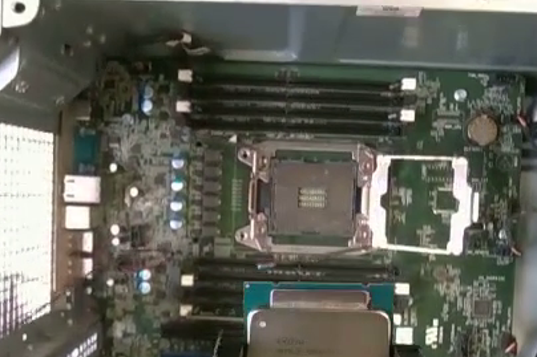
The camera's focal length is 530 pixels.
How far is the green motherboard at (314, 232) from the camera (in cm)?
36.7
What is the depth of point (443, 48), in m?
0.312
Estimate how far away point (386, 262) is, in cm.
36.5
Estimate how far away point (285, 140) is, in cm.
36.2
